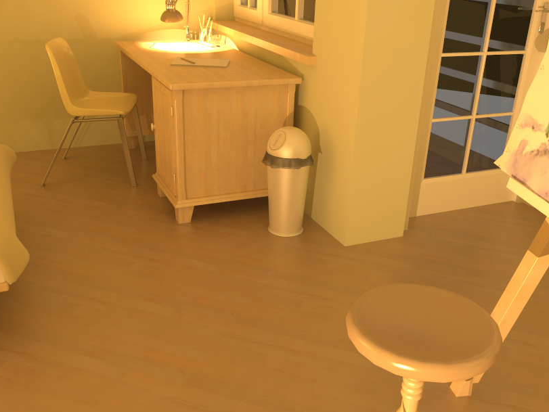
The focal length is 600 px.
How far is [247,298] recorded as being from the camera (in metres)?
2.45

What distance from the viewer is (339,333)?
224 cm

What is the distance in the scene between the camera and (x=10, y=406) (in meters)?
1.83

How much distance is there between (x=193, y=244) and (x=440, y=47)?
5.03ft

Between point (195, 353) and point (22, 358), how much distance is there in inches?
23.0

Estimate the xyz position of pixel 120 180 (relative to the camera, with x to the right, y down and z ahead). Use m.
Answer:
(-0.92, -0.15, 3.64)

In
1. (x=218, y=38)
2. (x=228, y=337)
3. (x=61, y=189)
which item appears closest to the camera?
(x=228, y=337)

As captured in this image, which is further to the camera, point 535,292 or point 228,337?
point 535,292

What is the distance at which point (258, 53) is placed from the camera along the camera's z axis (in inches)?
141

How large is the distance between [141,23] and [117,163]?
97 cm

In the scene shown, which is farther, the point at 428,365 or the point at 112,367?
the point at 112,367

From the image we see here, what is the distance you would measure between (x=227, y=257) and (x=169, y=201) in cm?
75

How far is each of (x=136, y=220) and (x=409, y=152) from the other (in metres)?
1.42

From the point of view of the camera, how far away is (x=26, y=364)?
6.61ft

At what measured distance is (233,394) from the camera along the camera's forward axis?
191 centimetres

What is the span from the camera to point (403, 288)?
148 centimetres

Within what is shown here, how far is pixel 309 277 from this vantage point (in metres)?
2.63

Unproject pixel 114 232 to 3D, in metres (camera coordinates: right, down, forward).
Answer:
(-0.79, 0.13, 2.98)

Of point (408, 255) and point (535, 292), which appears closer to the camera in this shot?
point (535, 292)

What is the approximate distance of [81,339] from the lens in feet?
7.06

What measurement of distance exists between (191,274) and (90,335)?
1.84ft

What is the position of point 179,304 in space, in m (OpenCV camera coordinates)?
(-0.38, 0.39, 2.39)

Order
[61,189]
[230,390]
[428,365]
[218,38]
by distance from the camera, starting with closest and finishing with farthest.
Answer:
[428,365] < [230,390] < [61,189] < [218,38]
